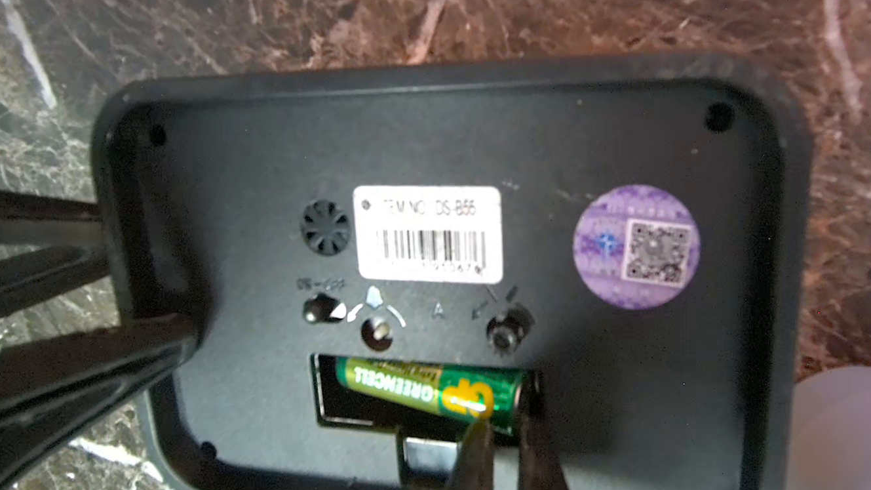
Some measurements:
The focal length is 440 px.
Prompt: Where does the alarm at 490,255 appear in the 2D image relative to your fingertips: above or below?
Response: Above.

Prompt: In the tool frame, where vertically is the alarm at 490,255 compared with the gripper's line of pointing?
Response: 4 cm up.

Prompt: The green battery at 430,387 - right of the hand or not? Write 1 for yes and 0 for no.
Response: 0

